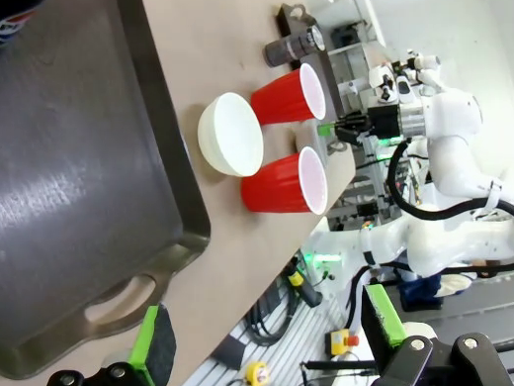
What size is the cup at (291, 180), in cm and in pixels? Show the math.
Actual size ≈ 12.8 cm
Endpoints: (242, 180), (325, 180)
Size in the image = 325 − 242 = 83 px
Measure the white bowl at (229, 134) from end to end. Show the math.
Actual size ≈ 10.4 cm
Endpoints: (225, 94), (235, 175)
Size in the image = √((235 − 225)² + (175 − 94)²) = 82 px
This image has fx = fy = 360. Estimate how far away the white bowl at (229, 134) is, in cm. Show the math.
Distance = focal length × actual size ÷ size in the image = 360 × 10.4 ÷ 82 = 45.7 cm
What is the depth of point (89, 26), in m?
0.332
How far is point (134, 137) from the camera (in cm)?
36.8
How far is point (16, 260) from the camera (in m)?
0.228
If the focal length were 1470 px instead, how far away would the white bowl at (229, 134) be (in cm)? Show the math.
Distance = focal length × actual size ÷ size in the image = 1470 × 10.4 ÷ 82 = 186.4 cm
